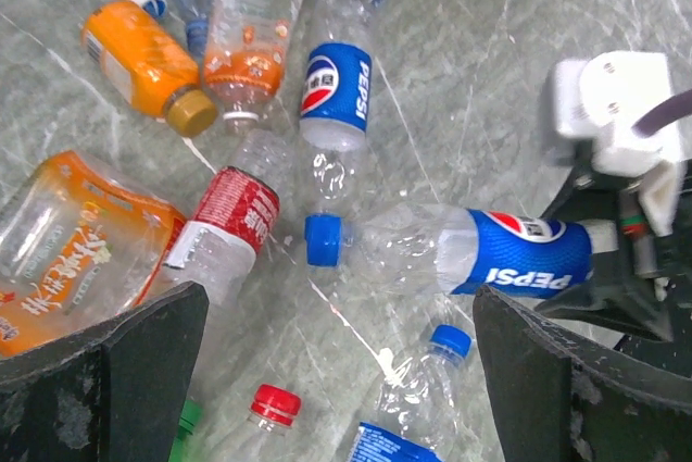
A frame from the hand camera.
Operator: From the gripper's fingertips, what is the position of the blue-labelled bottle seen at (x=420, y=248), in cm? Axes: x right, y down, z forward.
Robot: (4.2, -1.1, 11.6)
